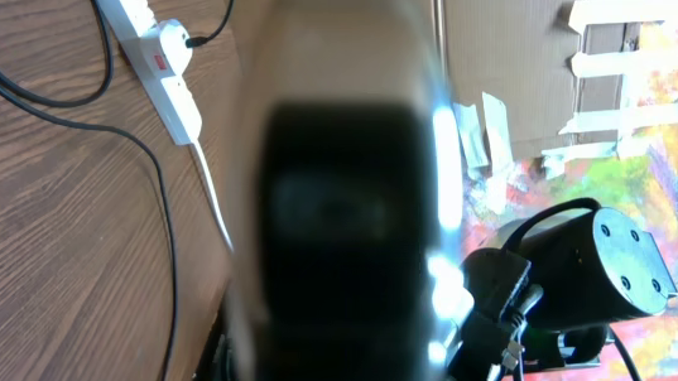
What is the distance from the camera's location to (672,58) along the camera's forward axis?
920 mm

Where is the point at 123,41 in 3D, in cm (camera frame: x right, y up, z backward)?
(-23.0, 15.9, -43.1)

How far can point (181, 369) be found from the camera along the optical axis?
18.50 inches

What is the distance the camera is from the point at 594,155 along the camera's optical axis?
3.397 feet

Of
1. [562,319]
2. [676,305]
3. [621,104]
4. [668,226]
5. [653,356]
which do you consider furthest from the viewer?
[653,356]

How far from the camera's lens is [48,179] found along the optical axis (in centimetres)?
31.4

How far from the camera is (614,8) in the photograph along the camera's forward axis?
0.864 m

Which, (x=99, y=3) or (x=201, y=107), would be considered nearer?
(x=99, y=3)

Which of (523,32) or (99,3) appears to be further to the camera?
(523,32)

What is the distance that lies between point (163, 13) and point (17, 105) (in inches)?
12.34

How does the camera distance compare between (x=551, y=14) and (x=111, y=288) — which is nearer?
(x=111, y=288)

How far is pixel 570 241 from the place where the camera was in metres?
0.213

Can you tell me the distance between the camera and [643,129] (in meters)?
1.004

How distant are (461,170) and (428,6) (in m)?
0.408

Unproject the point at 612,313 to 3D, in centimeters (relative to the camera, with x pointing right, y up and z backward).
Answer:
(13.6, -6.1, -20.3)

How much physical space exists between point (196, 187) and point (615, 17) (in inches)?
36.70

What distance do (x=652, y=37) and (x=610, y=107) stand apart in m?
0.169

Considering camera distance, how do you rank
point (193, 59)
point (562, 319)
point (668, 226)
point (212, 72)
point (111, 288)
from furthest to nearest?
point (668, 226), point (212, 72), point (193, 59), point (111, 288), point (562, 319)

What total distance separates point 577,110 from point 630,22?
0.211m

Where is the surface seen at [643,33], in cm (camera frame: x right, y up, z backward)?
(67.5, 34.9, -89.1)

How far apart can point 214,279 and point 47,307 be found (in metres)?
0.300

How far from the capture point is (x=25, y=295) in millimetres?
281

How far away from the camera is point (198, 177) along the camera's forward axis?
1.936 ft
